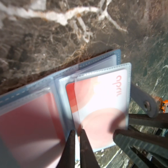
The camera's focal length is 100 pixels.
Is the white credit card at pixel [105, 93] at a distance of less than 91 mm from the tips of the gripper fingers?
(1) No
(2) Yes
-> 2
